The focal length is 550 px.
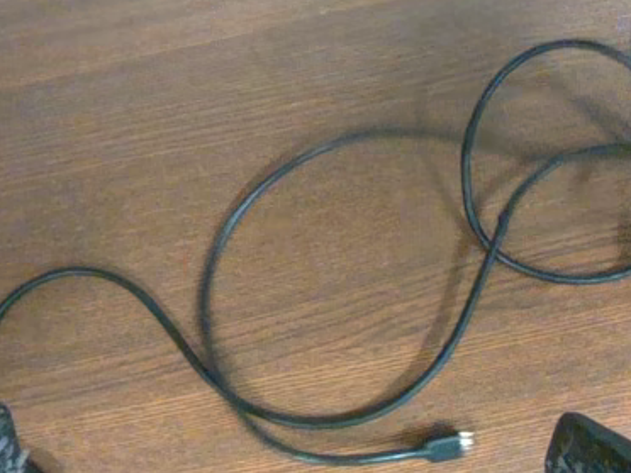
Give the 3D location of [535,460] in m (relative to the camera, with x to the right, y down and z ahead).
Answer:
(0.122, 0.124, 0.308)

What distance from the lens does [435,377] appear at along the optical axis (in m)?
0.330

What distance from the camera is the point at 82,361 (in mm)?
349

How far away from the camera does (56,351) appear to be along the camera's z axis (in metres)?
0.353

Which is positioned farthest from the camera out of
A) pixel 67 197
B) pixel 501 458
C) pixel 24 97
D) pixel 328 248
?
pixel 24 97

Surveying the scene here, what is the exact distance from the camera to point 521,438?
313 millimetres

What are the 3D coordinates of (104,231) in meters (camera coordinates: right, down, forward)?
(-0.152, -0.004, 0.390)

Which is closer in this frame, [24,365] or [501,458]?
[501,458]

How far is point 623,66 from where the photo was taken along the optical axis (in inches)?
16.43

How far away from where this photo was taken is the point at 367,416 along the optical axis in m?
0.322

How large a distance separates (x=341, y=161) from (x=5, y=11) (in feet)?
1.164

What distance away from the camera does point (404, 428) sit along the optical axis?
0.319m

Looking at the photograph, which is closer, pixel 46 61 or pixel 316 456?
pixel 316 456

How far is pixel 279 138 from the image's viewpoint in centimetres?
41.3

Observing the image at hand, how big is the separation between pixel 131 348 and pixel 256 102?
0.207 meters

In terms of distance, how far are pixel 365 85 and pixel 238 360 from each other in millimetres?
229

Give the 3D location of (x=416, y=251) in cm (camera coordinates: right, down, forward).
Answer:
(6.6, 1.0, 36.6)

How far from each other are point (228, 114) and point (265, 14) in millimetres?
106

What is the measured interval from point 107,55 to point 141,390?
288mm

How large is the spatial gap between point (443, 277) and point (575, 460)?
10.65 inches

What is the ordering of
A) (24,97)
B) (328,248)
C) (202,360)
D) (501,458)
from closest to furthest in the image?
1. (501,458)
2. (202,360)
3. (328,248)
4. (24,97)

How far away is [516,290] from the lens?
1.148 feet

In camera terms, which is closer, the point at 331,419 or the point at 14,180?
the point at 331,419
